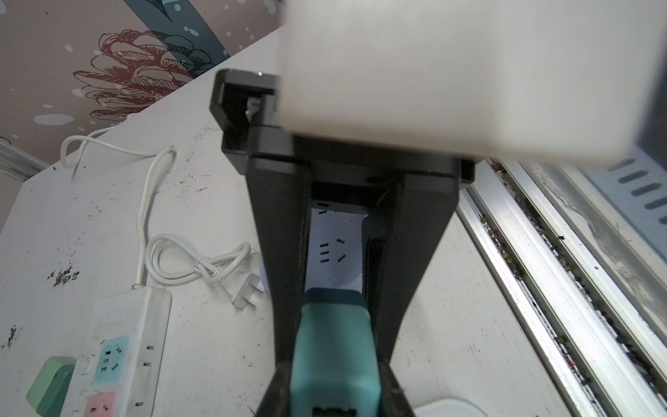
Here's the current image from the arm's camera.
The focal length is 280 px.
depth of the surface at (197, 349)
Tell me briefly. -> The surface at (197, 349) sits about 10.3in away.
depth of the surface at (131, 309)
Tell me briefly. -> The surface at (131, 309) sits about 10.6in away.
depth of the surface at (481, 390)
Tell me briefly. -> The surface at (481, 390) sits about 7.0in away.
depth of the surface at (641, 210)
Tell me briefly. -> The surface at (641, 210) sits about 7.5in away.
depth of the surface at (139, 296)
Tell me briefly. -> The surface at (139, 296) sits about 10.8in away.
